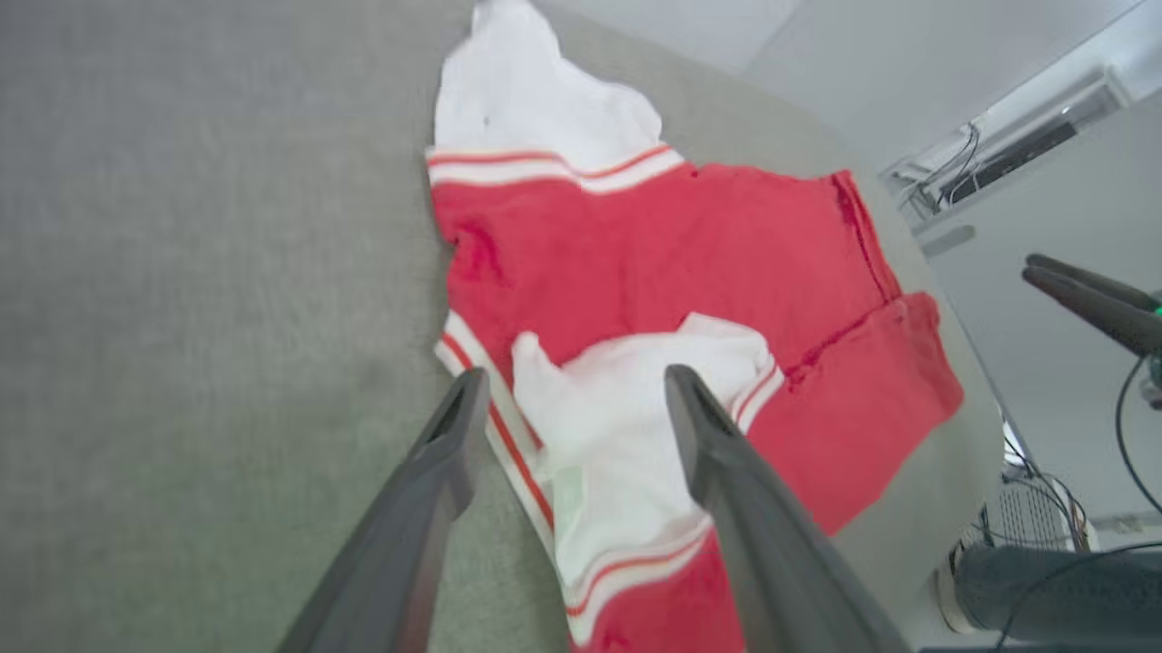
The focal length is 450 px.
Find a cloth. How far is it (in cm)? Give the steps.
Pixel: (591, 402)
Edge pixels: (635, 335), (688, 547)
Size in the image = √((688 − 635)² + (547 − 335)²) = 219 px
Real size ≈ 9.2 cm
Distance = focal length × real size ÷ size in the image = 450 × 9.2 ÷ 219 = 18.9 cm
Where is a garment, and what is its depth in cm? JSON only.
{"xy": [615, 238], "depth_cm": 23.7}
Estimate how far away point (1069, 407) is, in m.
0.936
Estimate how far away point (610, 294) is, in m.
0.221
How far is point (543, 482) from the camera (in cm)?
17.2
